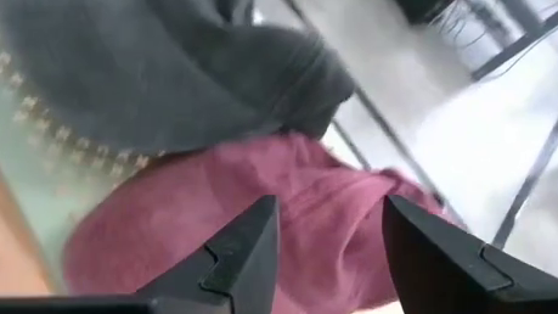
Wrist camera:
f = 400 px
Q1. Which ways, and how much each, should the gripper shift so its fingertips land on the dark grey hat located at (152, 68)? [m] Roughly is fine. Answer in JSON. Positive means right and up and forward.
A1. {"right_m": -0.09, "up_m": 0.02, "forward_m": 0.12}

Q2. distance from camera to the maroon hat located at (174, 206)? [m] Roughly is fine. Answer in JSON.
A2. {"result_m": 0.21}

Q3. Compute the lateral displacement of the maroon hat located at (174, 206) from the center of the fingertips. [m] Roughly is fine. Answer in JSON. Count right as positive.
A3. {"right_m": -0.08}

